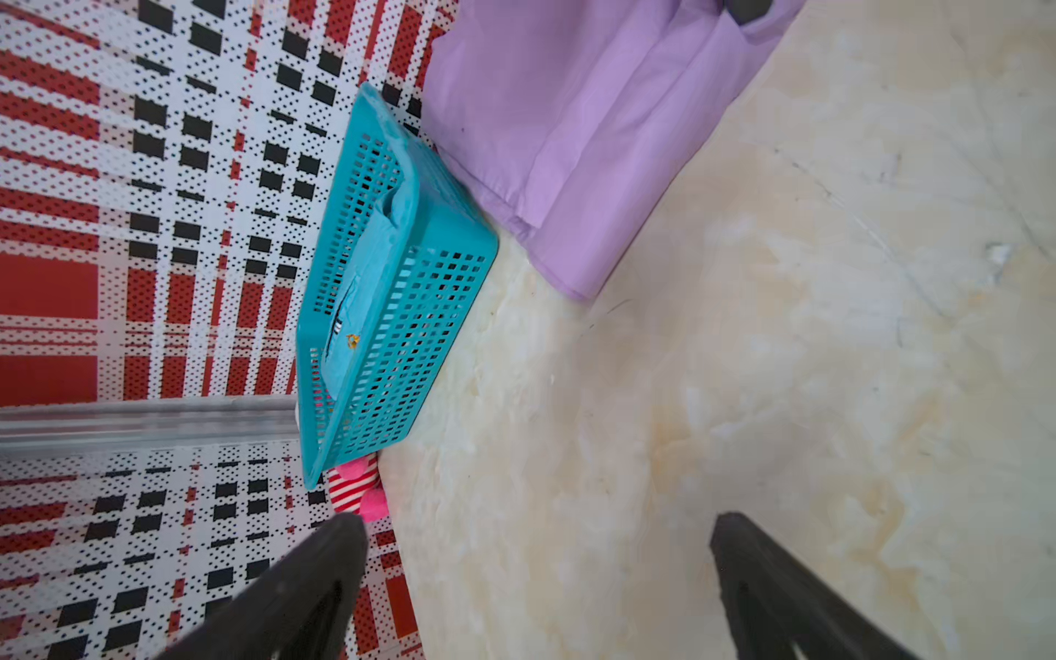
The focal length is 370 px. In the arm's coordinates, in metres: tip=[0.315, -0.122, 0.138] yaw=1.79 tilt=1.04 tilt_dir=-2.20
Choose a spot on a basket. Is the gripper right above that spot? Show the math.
Basket: pixel (408, 243)
Where the gripper would land: (734, 481)
Offset right in the picture ≈ -0.179 m
Offset up in the picture ≈ 0.149 m
Picture right, in the arm's axes = (cos(yaw), sin(yaw)) = (cos(1.79), sin(1.79)) = (-0.217, 0.976)
Picture up, in the arm's axes = (-sin(yaw), cos(yaw)) = (-0.976, -0.217)
Move = offset right × picture right + offset up × picture up = -0.179 × (-0.217, 0.976) + 0.149 × (-0.976, -0.217) = (-0.107, -0.207) m
New position = tip + move = (0.315, -0.122) + (-0.107, -0.207) = (0.208, -0.329) m
Distance to move = √((-0.107)² + (-0.207)²) = 0.233 m
Lined up (within 0.02 m)? 0.233 ≥ 0.02, so no
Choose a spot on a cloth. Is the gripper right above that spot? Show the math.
Cloth: pixel (577, 94)
Where the gripper would land: (734, 481)
Offset right in the picture ≈ -0.071 m
Offset up in the picture ≈ 0.246 m
Picture right, in the arm's axes = (cos(yaw), sin(yaw)) = (cos(1.79), sin(1.79)) = (-0.217, 0.976)
Picture up, in the arm's axes = (-sin(yaw), cos(yaw)) = (-0.976, -0.217)
Move = offset right × picture right + offset up × picture up = -0.071 × (-0.217, 0.976) + 0.246 × (-0.976, -0.217) = (-0.225, -0.123) m
New position = tip + move = (0.315, -0.122) + (-0.225, -0.123) = (0.090, -0.245) m
Distance to move = √((-0.225)² + (-0.123)²) = 0.256 m
Lined up (within 0.02 m)? 0.256 ≥ 0.02, so no
